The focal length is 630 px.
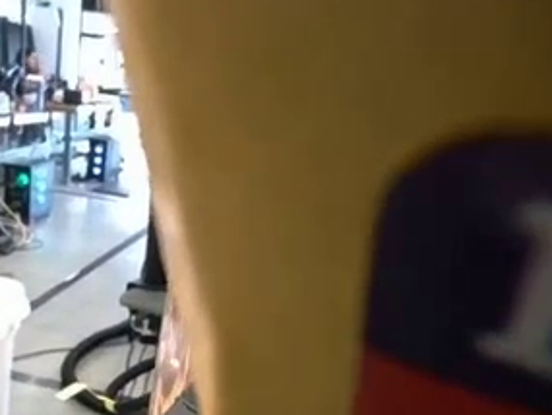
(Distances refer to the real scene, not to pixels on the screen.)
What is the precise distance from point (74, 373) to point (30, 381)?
187 millimetres

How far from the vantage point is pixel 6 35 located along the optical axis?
4819 mm

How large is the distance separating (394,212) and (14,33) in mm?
5403

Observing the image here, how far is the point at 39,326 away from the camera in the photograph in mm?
2925

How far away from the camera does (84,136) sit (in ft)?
17.353

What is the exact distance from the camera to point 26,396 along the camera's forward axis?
2.380 meters

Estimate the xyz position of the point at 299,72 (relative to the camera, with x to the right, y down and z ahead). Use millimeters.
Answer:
(2, -10, 49)

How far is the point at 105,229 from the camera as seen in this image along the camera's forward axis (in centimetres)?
459.6

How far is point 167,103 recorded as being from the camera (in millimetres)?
53

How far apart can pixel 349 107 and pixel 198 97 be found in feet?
0.041

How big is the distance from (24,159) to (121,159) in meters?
1.092

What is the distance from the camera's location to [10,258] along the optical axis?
373.8 centimetres

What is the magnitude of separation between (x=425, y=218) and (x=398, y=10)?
15 mm

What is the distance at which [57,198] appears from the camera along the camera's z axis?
5.128m

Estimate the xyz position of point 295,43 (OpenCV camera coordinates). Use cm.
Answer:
(0.1, -1.2, 4.8)

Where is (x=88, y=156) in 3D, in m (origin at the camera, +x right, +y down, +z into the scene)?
(-1.631, -0.442, 5.341)

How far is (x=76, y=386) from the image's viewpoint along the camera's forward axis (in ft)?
8.153

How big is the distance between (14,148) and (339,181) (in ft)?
15.967
